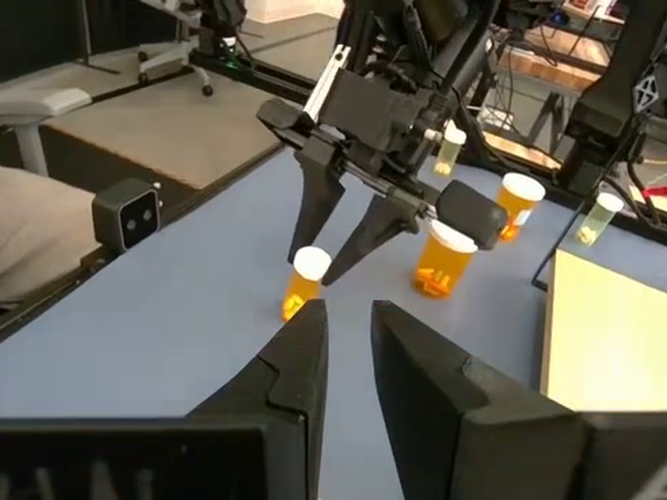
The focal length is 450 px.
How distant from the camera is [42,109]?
2.362 feet

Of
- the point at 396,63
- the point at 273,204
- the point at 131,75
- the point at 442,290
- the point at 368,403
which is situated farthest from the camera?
the point at 131,75

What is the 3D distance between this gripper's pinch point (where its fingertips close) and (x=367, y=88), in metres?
0.202

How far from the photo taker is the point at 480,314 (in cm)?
42.6

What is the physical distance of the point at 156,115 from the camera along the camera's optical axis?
7.791ft

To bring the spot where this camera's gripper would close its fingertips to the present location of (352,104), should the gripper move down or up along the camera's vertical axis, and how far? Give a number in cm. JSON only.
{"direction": "up", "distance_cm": 10.9}

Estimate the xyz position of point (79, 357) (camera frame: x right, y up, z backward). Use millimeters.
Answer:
(-174, -74, -304)

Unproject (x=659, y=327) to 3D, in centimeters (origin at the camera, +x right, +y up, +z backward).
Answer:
(27.2, -6.4, -38.6)

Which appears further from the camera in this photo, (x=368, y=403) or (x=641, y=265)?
(x=641, y=265)

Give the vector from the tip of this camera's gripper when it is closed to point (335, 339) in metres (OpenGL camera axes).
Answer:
(-0.005, -0.054, -0.256)

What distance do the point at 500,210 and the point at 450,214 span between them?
33mm

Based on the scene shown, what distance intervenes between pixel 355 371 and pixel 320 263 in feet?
0.291

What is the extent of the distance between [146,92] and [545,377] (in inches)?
107.51

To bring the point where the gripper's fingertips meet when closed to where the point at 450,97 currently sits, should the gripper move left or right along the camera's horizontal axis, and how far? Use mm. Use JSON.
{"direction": "right", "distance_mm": 65}

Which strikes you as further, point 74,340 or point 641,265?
point 641,265

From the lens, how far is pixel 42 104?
0.718m

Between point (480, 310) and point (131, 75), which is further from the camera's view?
point (131, 75)

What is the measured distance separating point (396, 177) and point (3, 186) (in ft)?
1.663

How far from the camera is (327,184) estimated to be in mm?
308

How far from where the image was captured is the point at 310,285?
0.332 m

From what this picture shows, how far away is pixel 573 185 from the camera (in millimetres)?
630

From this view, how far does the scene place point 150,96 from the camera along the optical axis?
252.9 cm

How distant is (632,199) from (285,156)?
464mm

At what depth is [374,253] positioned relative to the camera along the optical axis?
46.0cm

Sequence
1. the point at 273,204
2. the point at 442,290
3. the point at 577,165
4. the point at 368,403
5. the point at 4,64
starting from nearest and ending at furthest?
the point at 368,403, the point at 442,290, the point at 273,204, the point at 577,165, the point at 4,64

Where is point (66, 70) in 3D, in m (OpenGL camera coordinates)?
(-1.574, 1.059, -2.580)

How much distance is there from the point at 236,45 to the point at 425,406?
79.4cm
